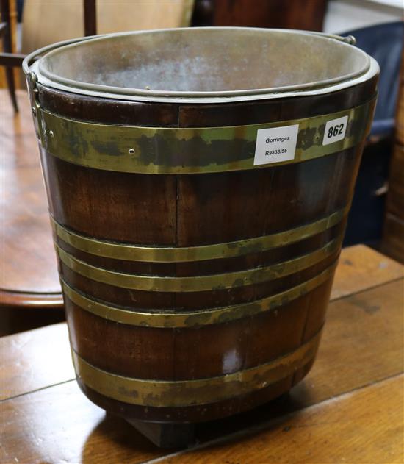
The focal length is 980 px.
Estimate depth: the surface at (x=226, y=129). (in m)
Maybe 0.879 m.
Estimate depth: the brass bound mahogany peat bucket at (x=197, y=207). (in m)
Maybe 0.909 m.
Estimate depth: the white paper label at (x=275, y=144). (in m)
Maybe 0.900 m.
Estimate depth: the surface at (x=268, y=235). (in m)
Maybe 0.950 m.
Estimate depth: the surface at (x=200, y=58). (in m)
Maybe 1.155 m.
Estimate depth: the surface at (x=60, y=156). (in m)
Maybe 0.916 m.
